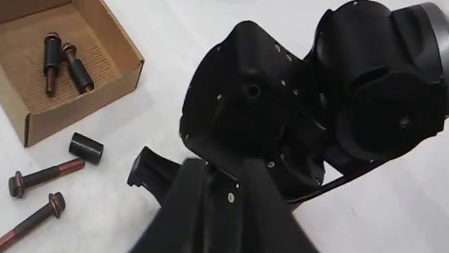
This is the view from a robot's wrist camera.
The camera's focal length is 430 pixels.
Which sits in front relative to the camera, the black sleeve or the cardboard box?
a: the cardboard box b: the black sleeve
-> b
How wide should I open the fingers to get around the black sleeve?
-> 1.9 cm
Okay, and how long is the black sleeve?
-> 3.1 cm
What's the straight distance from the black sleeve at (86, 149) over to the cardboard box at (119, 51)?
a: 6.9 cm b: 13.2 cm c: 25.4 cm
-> b
